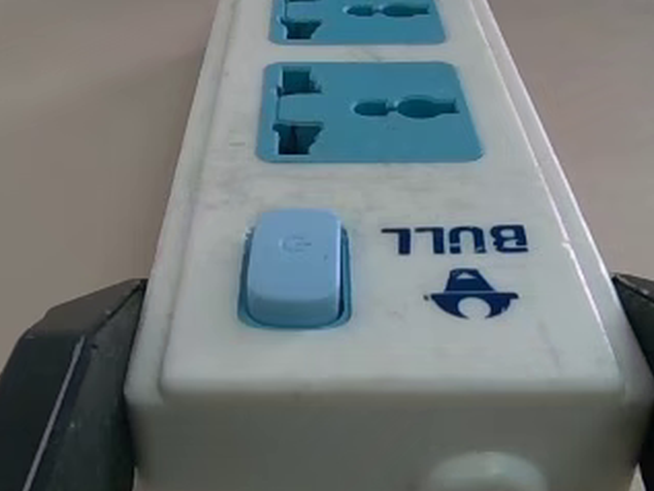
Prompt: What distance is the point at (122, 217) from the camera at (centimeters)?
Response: 16.6 centimeters

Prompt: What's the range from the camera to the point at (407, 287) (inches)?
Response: 3.7 inches

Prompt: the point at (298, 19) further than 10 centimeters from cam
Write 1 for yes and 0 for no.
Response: 1

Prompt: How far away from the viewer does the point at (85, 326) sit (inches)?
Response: 3.1 inches

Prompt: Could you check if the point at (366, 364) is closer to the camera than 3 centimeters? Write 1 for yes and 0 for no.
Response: 0

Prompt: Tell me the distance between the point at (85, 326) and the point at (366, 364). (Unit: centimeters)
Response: 2.8 centimeters

